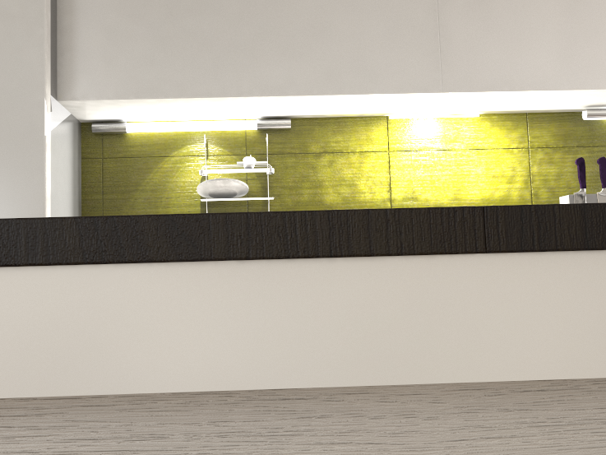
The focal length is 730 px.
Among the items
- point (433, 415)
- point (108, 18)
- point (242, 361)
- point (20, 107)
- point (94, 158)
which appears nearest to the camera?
point (242, 361)

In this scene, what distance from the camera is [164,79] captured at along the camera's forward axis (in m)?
2.31

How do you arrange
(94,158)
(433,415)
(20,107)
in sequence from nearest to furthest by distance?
(433,415) < (20,107) < (94,158)

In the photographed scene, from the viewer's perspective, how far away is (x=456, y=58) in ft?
7.81

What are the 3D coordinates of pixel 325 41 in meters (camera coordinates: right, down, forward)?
(0.07, -0.60, 2.35)

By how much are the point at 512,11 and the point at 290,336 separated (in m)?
1.93

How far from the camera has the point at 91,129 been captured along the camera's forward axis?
8.56 ft

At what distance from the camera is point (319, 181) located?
8.72 ft

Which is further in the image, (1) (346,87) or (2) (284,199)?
(2) (284,199)

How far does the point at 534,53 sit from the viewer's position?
2.40 m

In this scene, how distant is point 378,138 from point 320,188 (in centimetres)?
29

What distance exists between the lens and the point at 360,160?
267 centimetres

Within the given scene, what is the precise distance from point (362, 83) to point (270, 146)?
463mm

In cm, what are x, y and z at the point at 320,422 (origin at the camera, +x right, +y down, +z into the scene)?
(2, 27, 101)

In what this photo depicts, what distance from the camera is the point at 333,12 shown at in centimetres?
236

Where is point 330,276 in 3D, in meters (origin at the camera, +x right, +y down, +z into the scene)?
(0.03, 0.05, 0.82)

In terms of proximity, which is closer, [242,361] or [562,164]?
[242,361]

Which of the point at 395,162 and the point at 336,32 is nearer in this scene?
the point at 336,32

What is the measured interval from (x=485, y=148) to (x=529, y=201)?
0.25m

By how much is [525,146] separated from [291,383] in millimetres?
2141

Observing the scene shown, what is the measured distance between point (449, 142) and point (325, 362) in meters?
2.01

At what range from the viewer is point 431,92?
2.37 meters

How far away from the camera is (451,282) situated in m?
0.83
